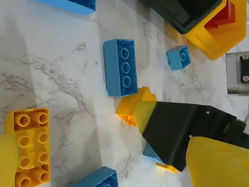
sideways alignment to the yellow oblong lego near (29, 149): 6 centimeters left
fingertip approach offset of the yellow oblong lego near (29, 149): 5 centimeters
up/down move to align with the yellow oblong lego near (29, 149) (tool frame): 6 centimeters down
